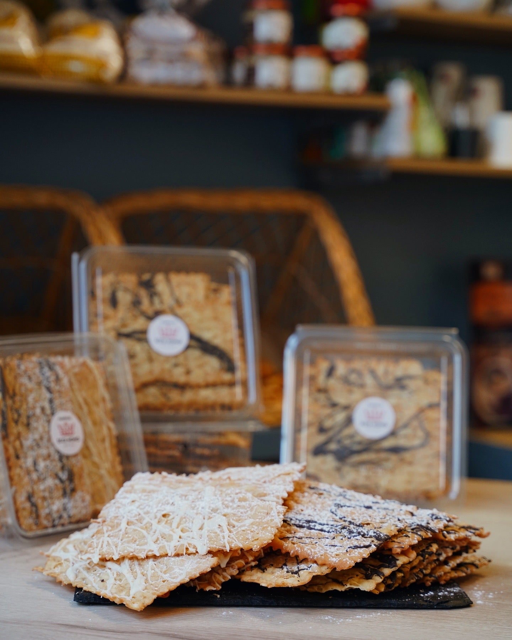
<question>What's the camera's distance to the clear plastic container located at (178, 329)? Roughly is fine. Spell it out.</question>
<answer>one hundred twenty-five centimetres</answer>
<question>At what distance from the camera does the plastic container lid located at (378, 408) appear? Roughly is fine. Spell it out.</question>
<answer>one hundred twenty-three centimetres</answer>
<question>What's the z-distance of the spot at pixel (234, 307) from the camera? Roughly is fine. Spell it out.</question>
<answer>one hundred thirty-one centimetres</answer>
<question>The jar with lid located at (345, 38) from the plastic container lid located at (378, 408), distance? Roughly is fine. Spell it out.</question>
<answer>seventy-seven centimetres</answer>
<question>Any idea how far the clear plastic container located at (178, 329) is from the spot at pixel (295, 148)? Roughly is fine. Spell it out.</question>
<answer>eighty-four centimetres</answer>
<question>how far the spot at pixel (234, 307) from the spot at pixel (37, 409)
Roughly is fine. Spell it out.</question>
<answer>twenty-nine centimetres</answer>
<question>Which has the lower depth value, the jar with lid located at (345, 38) or the spot at pixel (37, 409)?</question>
<answer>the spot at pixel (37, 409)</answer>
